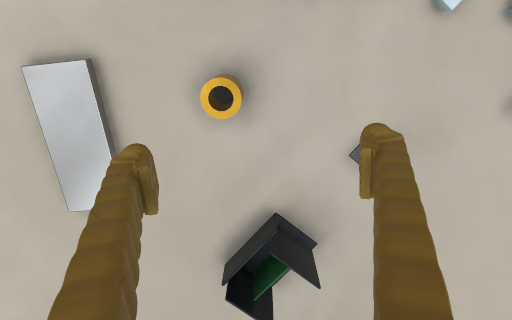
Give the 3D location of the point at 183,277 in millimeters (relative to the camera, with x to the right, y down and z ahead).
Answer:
(-125, 203, 568)

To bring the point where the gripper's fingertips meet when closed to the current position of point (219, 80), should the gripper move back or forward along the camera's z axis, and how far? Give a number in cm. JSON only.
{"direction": "forward", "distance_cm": 17.0}

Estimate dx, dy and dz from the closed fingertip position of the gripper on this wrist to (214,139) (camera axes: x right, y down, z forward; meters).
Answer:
(-0.061, -0.030, 0.248)

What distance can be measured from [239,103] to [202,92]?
48mm

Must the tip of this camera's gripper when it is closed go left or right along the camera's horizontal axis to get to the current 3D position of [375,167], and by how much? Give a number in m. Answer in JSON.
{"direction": "right", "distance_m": 0.064}

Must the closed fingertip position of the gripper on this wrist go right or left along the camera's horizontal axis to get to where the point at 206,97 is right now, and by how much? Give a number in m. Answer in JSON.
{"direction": "left", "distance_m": 0.062}

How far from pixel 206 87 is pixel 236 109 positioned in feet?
0.150

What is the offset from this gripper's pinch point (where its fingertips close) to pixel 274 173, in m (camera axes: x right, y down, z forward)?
(0.028, 0.020, 0.265)

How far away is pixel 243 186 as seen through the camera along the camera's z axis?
19.96 inches

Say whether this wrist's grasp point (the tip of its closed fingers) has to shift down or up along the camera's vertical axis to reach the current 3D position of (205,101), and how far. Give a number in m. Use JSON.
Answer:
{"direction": "up", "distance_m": 0.074}

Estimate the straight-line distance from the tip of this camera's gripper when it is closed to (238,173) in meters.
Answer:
0.268

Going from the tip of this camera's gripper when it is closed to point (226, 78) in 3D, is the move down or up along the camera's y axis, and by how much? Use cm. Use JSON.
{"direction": "up", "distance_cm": 10.0}

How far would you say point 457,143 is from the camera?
0.477 m

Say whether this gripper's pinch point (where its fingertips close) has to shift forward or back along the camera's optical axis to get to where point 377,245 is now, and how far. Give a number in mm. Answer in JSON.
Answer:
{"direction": "back", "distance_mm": 125}

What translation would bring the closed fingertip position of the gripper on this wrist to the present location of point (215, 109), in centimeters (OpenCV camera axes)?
(-5.2, -6.4, 18.4)

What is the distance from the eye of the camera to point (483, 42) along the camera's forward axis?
1.410 ft

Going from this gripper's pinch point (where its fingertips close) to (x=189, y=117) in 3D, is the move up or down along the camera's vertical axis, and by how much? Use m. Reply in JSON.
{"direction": "up", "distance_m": 0.061}

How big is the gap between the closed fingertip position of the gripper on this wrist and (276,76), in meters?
0.246

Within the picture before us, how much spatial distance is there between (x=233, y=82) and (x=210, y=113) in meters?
0.049

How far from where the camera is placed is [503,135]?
0.472 meters
